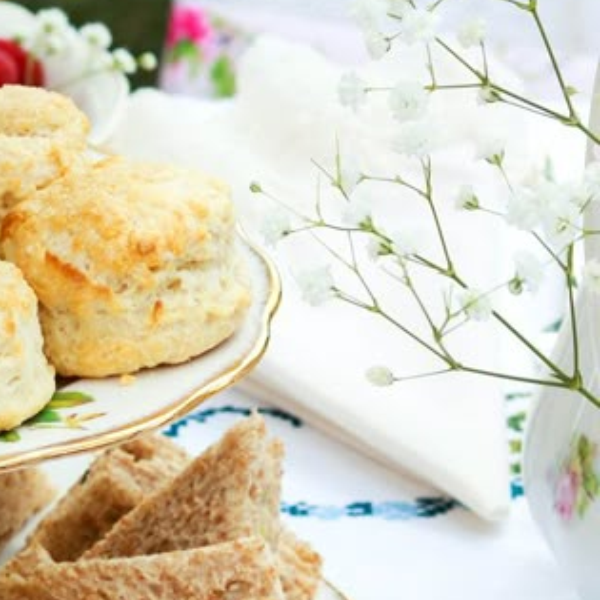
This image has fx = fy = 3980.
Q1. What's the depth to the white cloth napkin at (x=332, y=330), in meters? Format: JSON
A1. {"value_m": 1.252}

